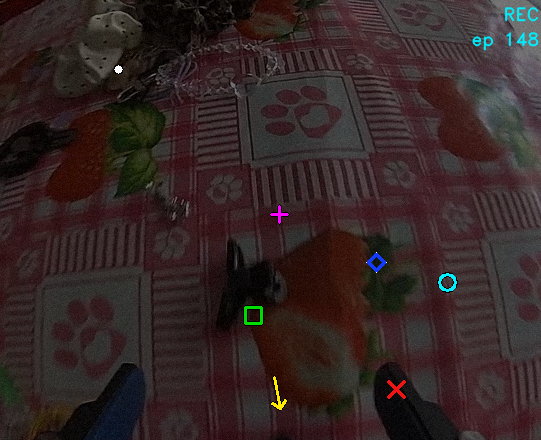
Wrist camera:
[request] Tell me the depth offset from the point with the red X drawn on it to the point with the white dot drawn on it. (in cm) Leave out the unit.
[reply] 14.0
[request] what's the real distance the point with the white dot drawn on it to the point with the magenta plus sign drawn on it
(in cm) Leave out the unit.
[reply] 16.9
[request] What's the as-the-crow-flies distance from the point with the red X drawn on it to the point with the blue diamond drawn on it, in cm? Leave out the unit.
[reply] 8.6
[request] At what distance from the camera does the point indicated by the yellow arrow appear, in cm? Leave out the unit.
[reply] 14.3
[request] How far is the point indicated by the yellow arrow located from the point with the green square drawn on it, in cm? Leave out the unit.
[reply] 4.6
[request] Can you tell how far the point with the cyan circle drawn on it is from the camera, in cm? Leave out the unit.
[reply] 16.3
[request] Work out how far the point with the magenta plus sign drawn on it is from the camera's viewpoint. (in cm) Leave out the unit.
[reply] 18.3
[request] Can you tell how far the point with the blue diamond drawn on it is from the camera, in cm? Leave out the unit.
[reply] 16.9
